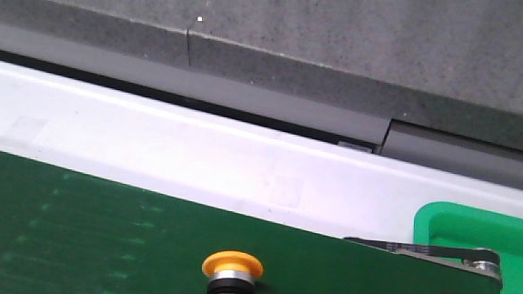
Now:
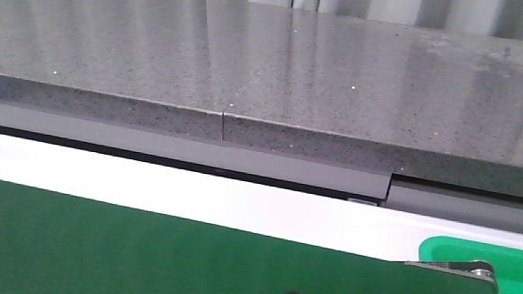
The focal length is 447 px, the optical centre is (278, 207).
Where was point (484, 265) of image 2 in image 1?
[489, 255]
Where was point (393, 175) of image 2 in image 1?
[394, 120]
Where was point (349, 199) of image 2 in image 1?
[339, 143]
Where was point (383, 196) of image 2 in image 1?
[380, 141]
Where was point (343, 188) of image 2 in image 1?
[333, 130]
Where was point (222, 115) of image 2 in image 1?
[187, 34]
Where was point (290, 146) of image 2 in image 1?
[272, 78]
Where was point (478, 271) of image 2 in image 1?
[482, 264]
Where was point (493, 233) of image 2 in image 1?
[501, 191]
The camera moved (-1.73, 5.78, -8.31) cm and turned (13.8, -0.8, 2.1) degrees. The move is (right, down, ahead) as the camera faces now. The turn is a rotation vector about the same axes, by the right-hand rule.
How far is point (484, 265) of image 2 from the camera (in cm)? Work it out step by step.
Same point in image 1: (489, 255)
Lens distortion: small
Without the rotation = (489, 255) rotated by (-13.8, 0.8, -2.1) degrees = (512, 361)
Disparity in y = 361 - 265 = 96 px
Pixels from centre = 361 - 207 = 154 px
Depth = (focal length * move down - pixels from centre * move ahead) / disparity = (447 * 5.78 - 154 * (-8.31)) / 96 = (2583.66 - (-1279.74)) / 96 = 3863.4 / 96 = 40.2 cm
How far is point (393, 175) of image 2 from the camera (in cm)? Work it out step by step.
Same point in image 1: (394, 120)
Lens distortion: small
Without the rotation = (394, 120) rotated by (-13.8, 0.8, -2.1) degrees = (397, 224)
Disparity in y = 224 - 175 = 49 px
Pixels from centre = 224 - 207 = 17 px
Depth = (focal length * move down - pixels from centre * move ahead) / disparity = (447 * 5.78 - 17 * (-8.31)) / 49 = (2583.66 - (-141.27)) / 49 = 2724.93 / 49 = 55.6 cm
